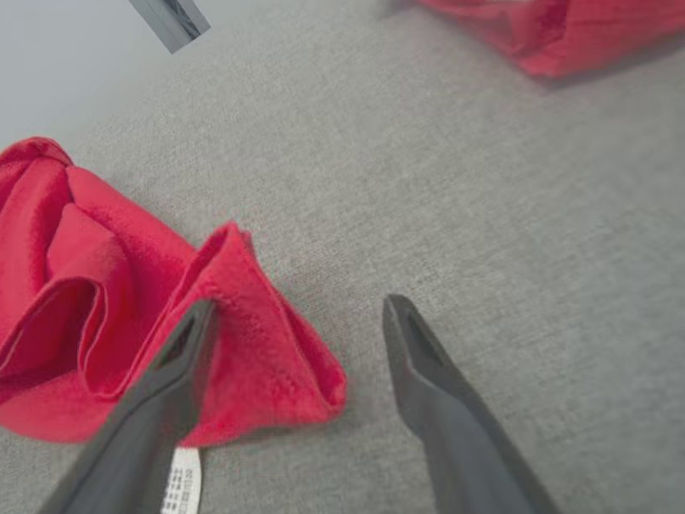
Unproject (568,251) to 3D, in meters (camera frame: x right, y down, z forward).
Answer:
(0.058, -0.001, 0.115)

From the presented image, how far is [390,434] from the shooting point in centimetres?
11.0

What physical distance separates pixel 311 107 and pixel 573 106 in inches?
3.96

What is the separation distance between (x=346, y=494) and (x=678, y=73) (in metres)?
0.150

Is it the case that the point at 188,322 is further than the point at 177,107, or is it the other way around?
the point at 177,107

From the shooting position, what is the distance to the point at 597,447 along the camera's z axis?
0.310ft

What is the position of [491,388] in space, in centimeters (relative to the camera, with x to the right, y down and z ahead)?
(3.6, 3.3, 10.7)

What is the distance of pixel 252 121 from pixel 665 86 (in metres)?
0.155

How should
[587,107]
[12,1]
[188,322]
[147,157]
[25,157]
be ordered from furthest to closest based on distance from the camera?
[12,1], [147,157], [25,157], [587,107], [188,322]

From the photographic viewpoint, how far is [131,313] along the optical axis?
0.454 feet

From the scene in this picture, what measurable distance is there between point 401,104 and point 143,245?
0.112 m

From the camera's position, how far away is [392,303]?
0.101m

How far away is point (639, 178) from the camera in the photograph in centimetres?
11.8

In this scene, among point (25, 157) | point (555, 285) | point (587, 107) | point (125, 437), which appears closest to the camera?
point (125, 437)

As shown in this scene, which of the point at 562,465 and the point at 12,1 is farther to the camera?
the point at 12,1

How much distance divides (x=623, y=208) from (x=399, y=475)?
0.292ft

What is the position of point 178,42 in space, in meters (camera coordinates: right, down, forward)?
(-0.243, -0.317, 0.605)

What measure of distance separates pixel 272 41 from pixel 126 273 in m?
0.172

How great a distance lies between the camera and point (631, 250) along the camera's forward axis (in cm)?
11.1

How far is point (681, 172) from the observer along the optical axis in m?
0.115

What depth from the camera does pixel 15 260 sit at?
0.524 ft

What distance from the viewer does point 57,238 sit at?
0.534ft

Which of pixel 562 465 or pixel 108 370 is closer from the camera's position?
pixel 562 465
